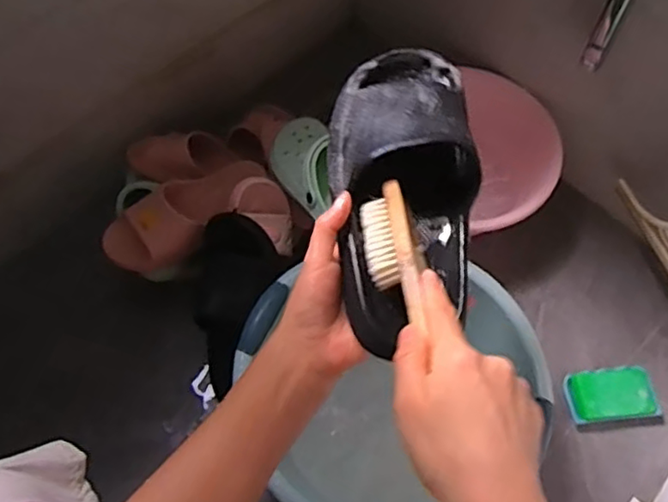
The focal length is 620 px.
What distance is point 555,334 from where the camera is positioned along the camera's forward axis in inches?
37.07

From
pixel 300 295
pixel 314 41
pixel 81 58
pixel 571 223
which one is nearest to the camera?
pixel 300 295

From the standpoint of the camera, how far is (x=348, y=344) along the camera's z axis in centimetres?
45.1

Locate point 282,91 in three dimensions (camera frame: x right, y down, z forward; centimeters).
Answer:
(-10.3, -32.2, 124.5)

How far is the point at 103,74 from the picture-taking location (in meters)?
0.875

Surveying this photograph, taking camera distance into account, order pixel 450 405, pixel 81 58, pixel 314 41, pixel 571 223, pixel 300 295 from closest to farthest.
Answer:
pixel 450 405
pixel 300 295
pixel 81 58
pixel 571 223
pixel 314 41

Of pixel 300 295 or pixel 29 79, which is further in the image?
pixel 29 79

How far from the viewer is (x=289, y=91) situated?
125.8 centimetres

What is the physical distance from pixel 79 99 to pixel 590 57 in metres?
0.700

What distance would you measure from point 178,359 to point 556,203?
26.54 inches

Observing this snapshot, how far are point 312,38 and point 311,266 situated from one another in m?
0.851

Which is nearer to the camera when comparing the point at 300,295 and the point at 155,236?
the point at 300,295

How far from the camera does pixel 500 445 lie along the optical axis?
1.058ft

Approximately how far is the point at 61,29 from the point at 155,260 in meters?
0.317

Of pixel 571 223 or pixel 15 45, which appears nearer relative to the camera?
pixel 15 45

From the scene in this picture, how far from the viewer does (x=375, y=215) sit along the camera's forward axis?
46.3cm

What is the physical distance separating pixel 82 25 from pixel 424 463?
707mm

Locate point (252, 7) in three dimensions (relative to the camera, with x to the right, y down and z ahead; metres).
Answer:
(-0.134, -0.397, 1.003)

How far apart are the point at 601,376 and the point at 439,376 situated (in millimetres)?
622

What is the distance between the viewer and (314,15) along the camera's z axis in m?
1.134

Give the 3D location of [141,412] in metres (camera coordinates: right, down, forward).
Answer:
(-0.289, 0.241, 0.922)

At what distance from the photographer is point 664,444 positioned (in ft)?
2.801

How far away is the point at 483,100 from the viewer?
1.050 meters
